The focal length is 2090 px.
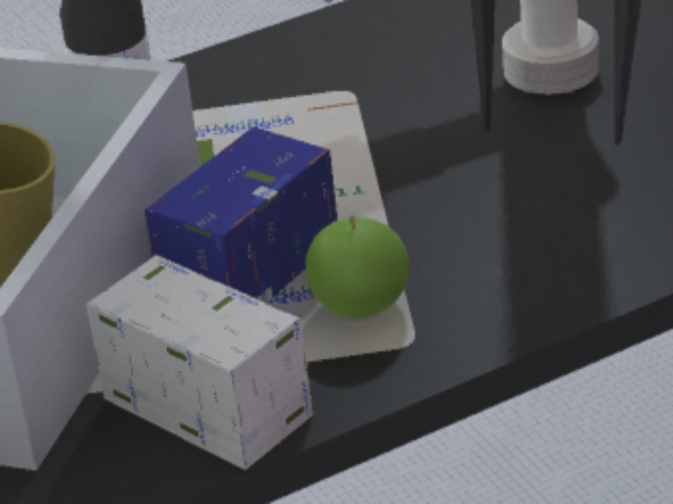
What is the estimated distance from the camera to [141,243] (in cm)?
142.2

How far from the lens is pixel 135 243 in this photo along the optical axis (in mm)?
1412

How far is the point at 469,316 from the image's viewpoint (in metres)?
1.391

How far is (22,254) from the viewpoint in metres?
1.332

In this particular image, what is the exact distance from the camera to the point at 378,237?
1.371 meters

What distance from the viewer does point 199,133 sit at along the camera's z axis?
1.615 m

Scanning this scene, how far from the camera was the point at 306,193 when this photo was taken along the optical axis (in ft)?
4.679

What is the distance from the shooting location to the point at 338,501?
2.251 m

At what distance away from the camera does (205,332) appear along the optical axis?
1.272 m
